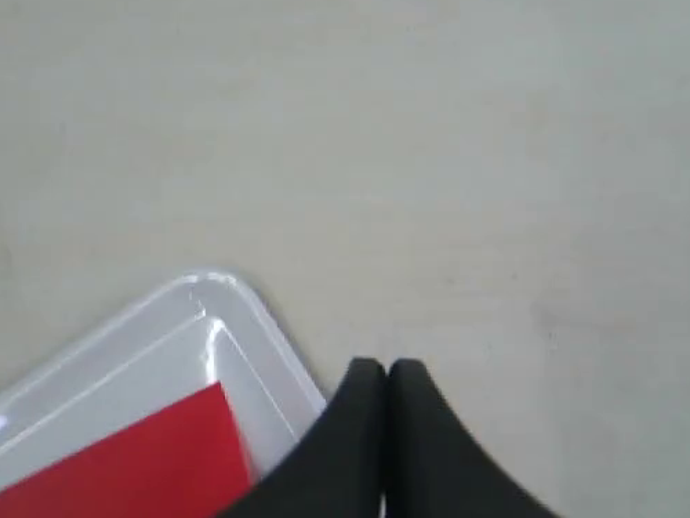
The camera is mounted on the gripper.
### How far is the red cloth located at (97,502) to the tray located at (218,297), in inches?
approximately 3.9 inches

### Estimate the distance from the camera to the red cloth located at (97,502). (in inches)
approximately 11.8 inches

### Let me know the depth of the tray located at (218,297). (in inches)
approximately 12.4 inches

### How far does the surface at (79,312) lie from the point of view of this shot, in inches?
approximately 12.6 inches

### is the surface at (235,252) further away than 30 inches from cam
Reply YES or NO.
NO

